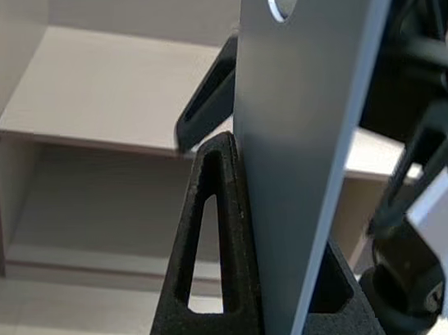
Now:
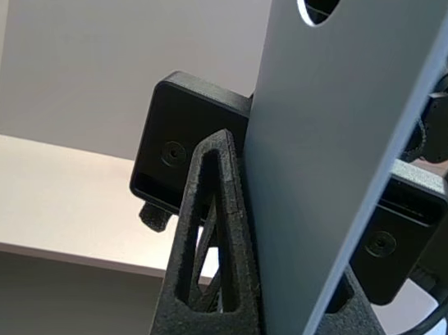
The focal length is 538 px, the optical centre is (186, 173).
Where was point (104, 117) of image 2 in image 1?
[157, 1]
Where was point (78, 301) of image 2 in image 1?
[146, 183]
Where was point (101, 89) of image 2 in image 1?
out of view
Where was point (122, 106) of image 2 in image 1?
out of view
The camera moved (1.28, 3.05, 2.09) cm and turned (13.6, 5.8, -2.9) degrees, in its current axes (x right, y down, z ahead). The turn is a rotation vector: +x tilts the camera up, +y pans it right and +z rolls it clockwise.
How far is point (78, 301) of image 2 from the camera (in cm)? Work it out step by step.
In image 1: (146, 183)
Lens distortion: small
With the camera's turn undone = (146, 183) rotated by (-13.6, -5.8, 2.9) degrees = (84, 311)
Parallax in y = 311 - 301 = 10 px
Pixels from centre = 311 - 173 = 138 px
Depth = (focal length * move down - pixels from centre * move ahead) / parallax = (538 * 3.05 - 138 * 2.09) / 10 = (1640.9 - 288.42) / 10 = 1352.48 / 10 = 135.2 cm
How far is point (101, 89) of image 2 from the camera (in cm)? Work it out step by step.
In image 1: out of view, so can't triangulate
Depth ~ 132.2 cm
